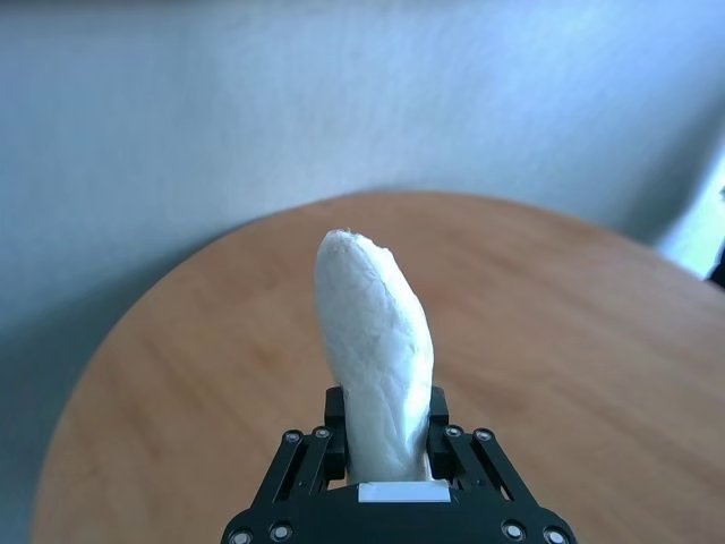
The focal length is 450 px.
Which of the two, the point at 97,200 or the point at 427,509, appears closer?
the point at 427,509

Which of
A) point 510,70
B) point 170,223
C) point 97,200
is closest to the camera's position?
point 97,200

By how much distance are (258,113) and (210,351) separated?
25.1cm

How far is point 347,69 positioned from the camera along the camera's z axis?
483mm

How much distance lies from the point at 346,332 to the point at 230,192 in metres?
0.37

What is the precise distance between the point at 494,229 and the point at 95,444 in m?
0.43

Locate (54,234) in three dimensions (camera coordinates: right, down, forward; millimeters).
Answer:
(-296, -42, 432)

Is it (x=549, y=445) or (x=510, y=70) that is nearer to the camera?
(x=549, y=445)

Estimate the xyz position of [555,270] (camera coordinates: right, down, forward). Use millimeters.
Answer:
(205, -6, 457)

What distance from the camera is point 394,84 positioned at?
0.52m

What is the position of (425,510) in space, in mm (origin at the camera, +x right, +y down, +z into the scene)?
(15, 53, 100)

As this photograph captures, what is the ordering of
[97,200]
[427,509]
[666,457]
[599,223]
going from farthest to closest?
1. [599,223]
2. [97,200]
3. [666,457]
4. [427,509]

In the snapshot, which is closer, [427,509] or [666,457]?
[427,509]

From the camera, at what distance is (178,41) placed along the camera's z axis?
0.39 meters

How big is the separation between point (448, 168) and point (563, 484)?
45.9 cm

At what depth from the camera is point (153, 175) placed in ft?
1.46

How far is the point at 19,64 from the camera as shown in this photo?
0.35 meters

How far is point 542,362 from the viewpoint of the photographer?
0.37 metres

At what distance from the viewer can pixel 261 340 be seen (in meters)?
0.38

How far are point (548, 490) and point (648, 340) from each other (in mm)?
183

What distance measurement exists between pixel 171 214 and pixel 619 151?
0.80 meters

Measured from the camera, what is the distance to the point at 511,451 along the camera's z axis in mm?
305

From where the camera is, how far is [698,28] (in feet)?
2.41
